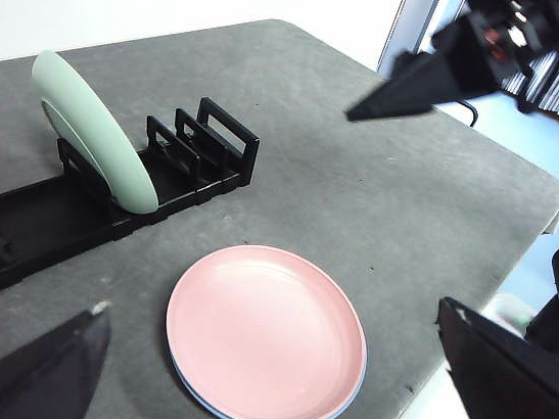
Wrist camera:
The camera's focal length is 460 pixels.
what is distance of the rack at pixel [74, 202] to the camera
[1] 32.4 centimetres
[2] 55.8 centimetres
[2] 55.8 centimetres

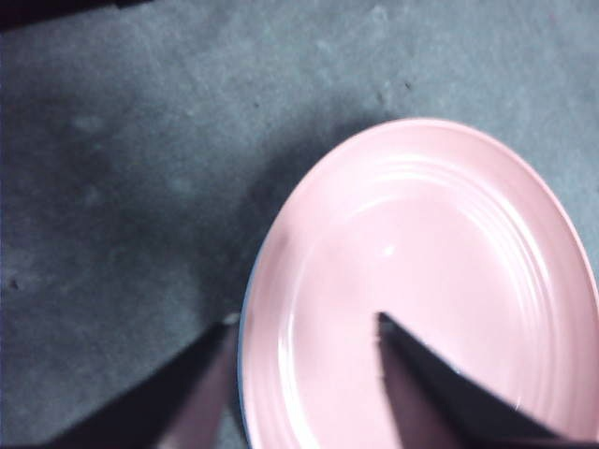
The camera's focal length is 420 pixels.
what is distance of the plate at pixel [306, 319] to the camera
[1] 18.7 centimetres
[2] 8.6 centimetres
[1] 18.7 centimetres

